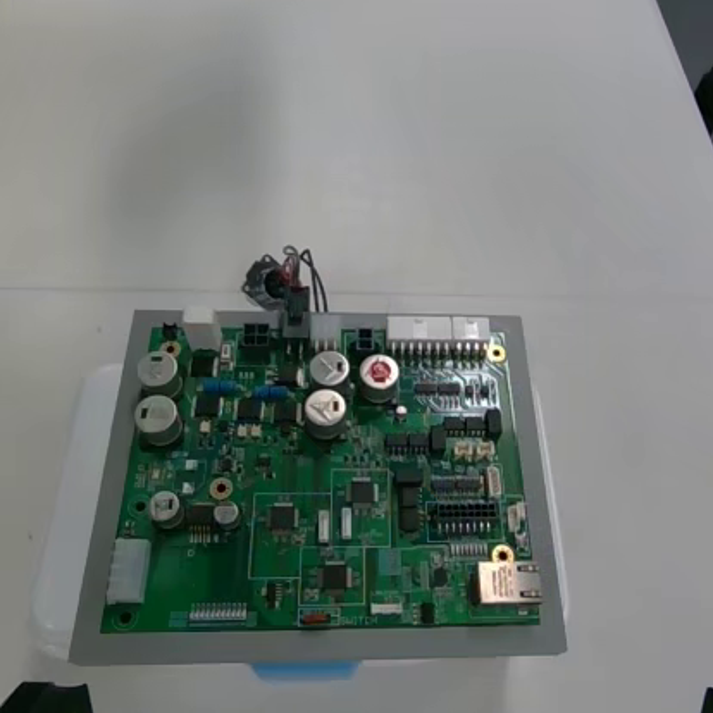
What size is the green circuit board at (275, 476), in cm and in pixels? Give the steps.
Actual size: about 17.0 cm
Edges: (127, 479), (521, 472)
Size in the image = sqrt((521 - 127)^2 + (479 - 472)^2) = 394 px
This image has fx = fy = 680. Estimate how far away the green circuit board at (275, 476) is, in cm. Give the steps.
Distance from the camera = focal length * actual size / size in the image = 680 * 17.0 / 394 = 29.3 cm
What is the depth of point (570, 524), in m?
0.441
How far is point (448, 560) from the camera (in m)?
0.280
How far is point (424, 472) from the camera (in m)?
0.297
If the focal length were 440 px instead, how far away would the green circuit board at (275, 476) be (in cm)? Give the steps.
Distance from the camera = focal length * actual size / size in the image = 440 * 17.0 / 394 = 19.0 cm
